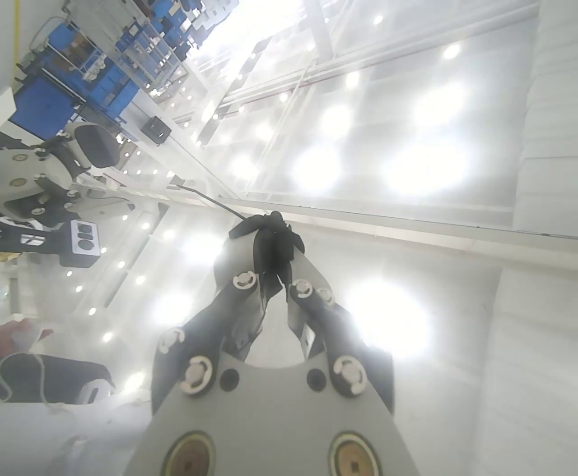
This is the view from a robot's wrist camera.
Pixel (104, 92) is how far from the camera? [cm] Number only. 412.7
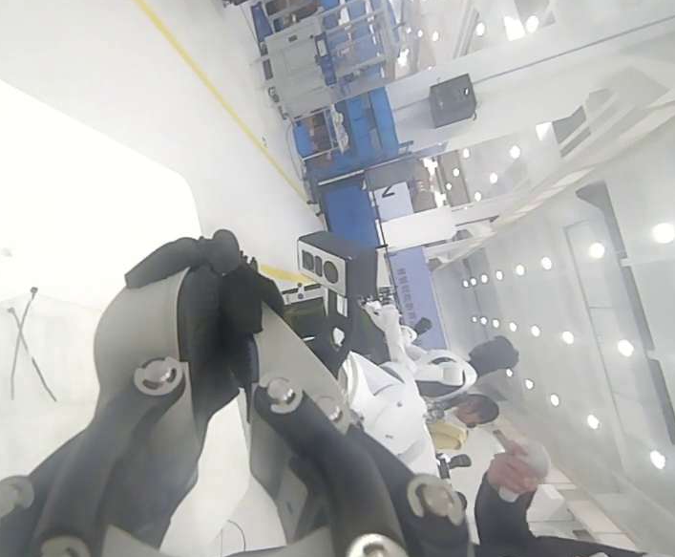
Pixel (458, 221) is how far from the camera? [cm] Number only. 689.9
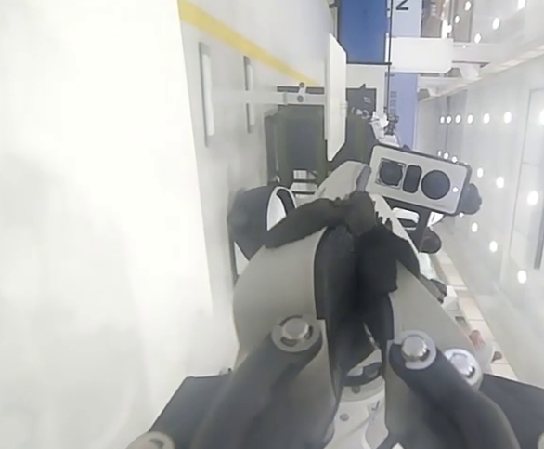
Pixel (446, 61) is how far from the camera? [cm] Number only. 568.6
